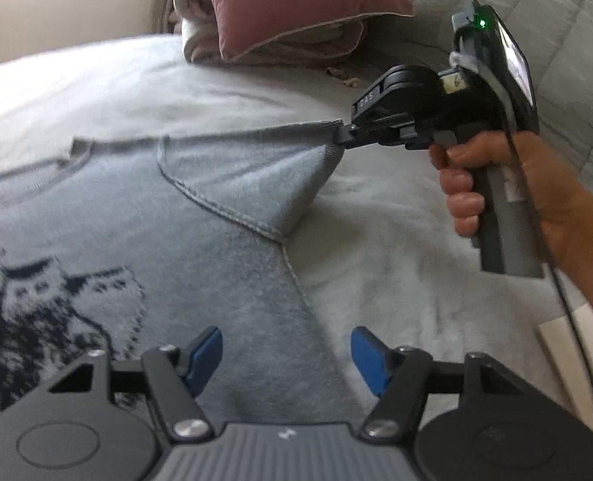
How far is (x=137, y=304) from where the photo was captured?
0.567ft

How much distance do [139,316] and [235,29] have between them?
1.960 ft

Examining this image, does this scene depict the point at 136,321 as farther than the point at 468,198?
No

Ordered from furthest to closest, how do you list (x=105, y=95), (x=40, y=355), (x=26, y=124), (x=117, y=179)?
1. (x=105, y=95)
2. (x=26, y=124)
3. (x=117, y=179)
4. (x=40, y=355)

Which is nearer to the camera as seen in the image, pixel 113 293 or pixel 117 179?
pixel 113 293

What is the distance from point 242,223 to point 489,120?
18.6 cm

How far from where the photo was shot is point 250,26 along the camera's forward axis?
1.757 ft

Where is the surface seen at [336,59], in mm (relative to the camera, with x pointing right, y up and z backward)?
(108, 476, -757)

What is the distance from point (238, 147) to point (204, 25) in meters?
0.552

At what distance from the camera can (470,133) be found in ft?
0.612

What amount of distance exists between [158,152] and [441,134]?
0.261m

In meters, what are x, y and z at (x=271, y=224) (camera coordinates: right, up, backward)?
(-0.018, 0.012, -0.235)

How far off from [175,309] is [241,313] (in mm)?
39

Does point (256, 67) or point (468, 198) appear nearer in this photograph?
point (468, 198)

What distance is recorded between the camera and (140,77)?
1.749ft

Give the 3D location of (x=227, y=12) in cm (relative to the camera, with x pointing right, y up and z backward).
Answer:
(-13.3, 45.7, -52.5)

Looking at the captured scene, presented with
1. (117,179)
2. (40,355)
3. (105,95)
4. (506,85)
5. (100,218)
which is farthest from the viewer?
(105,95)

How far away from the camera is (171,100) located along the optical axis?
1.437 feet

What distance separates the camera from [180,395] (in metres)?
0.069

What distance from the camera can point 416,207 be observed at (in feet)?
1.057

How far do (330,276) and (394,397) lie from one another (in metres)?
0.159

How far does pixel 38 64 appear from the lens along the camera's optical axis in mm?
670

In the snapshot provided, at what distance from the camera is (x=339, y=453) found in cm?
5.1
